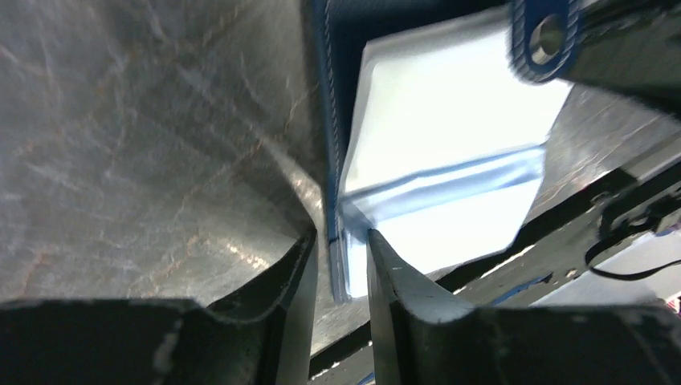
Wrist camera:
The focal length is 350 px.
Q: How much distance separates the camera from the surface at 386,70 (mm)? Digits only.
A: 92
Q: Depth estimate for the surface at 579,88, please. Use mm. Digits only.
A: 145
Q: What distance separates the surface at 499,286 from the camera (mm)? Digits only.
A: 270
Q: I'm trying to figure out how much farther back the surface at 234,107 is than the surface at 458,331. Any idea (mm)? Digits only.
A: 61
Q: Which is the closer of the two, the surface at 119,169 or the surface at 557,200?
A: surface at 119,169
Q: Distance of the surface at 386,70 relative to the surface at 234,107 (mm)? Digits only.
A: 44
